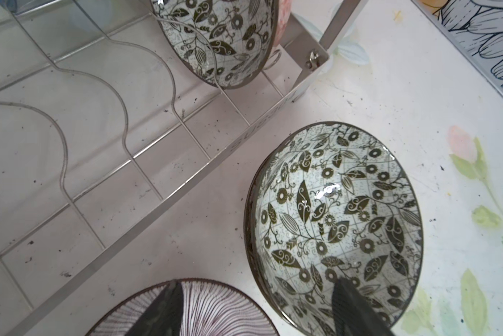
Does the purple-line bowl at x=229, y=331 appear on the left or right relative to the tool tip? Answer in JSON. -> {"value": "left"}
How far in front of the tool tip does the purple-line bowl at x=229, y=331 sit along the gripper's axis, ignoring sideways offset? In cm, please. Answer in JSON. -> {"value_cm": 2.7}
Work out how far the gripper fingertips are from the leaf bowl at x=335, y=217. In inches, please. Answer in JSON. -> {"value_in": 4.6}
